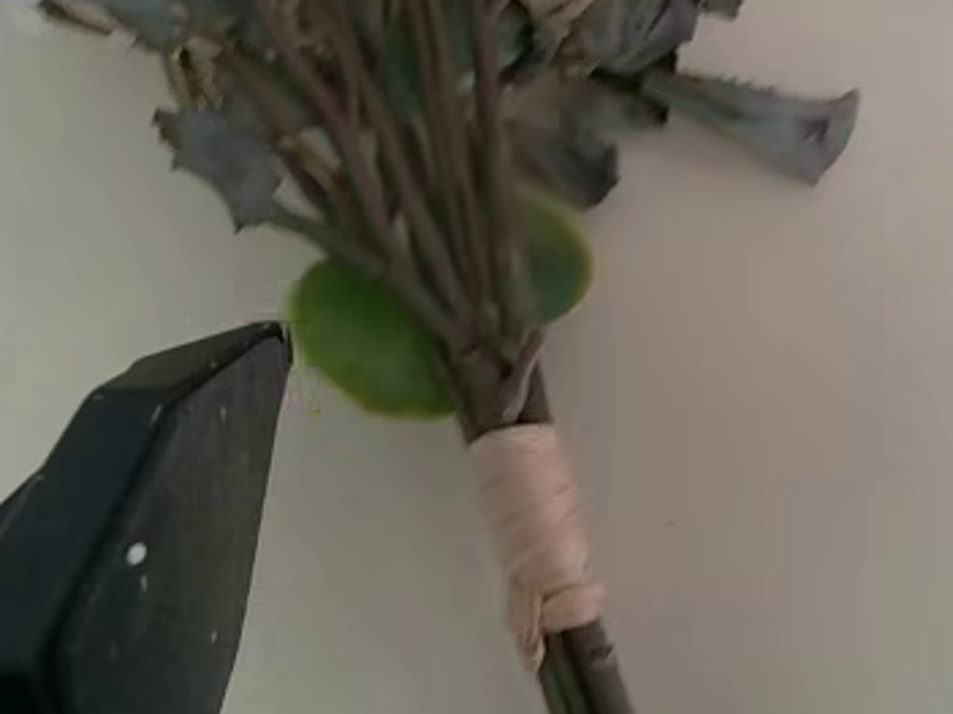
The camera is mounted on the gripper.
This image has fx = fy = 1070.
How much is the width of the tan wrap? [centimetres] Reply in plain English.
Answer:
It's about 1.2 centimetres across.
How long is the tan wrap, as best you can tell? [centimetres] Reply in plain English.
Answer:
It's 2.7 centimetres long.
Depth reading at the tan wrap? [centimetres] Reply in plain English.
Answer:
The camera is 14.3 centimetres from the tan wrap.
